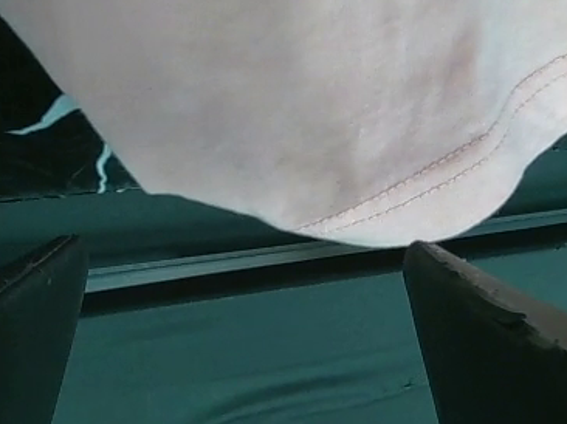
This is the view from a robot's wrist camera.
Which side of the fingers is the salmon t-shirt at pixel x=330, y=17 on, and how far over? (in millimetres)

22 millimetres right.

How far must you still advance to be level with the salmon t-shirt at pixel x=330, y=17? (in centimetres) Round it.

Roughly 5 centimetres.

